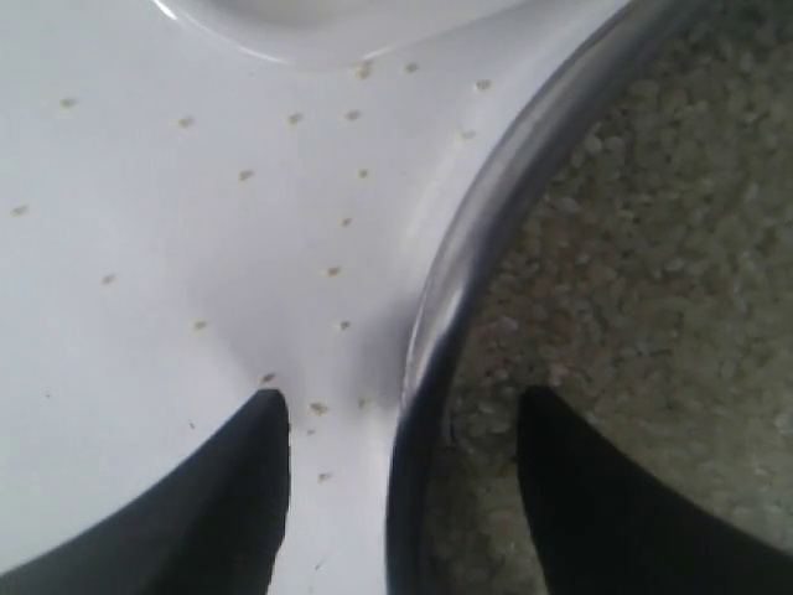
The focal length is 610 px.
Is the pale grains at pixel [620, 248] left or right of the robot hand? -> Right, I think.
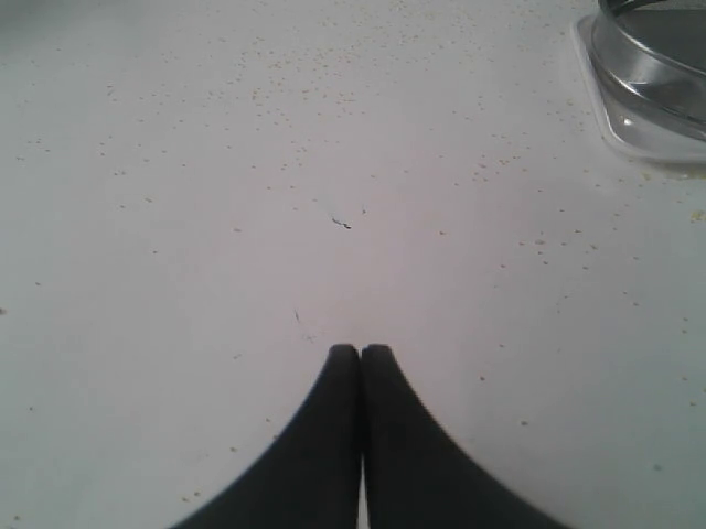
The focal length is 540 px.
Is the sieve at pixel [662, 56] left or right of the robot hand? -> Right, I think.
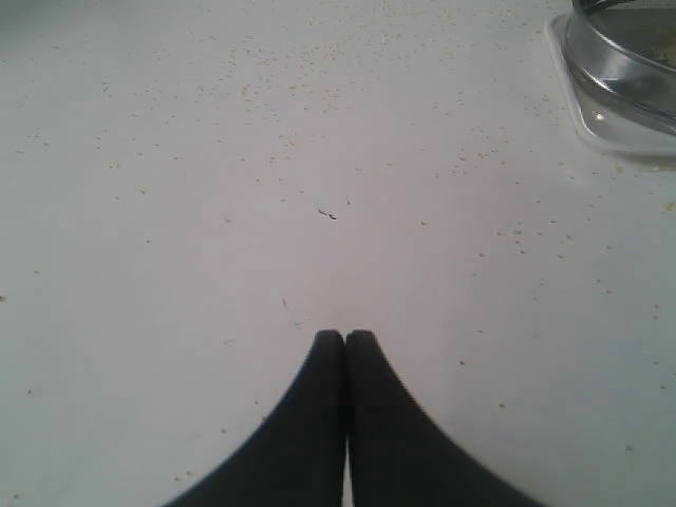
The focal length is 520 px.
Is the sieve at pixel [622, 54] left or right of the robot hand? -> Right, I think.
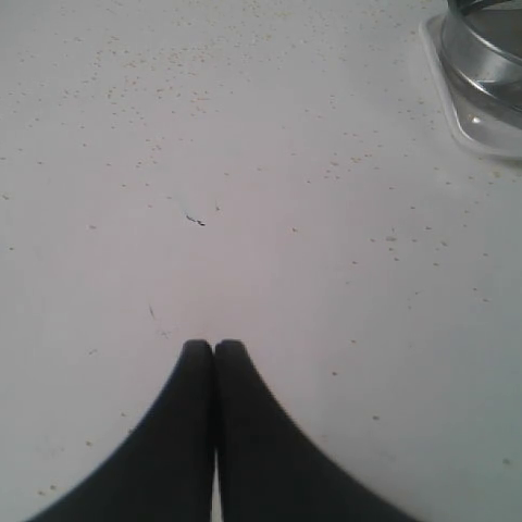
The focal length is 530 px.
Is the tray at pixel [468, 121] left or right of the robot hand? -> Right, I think.
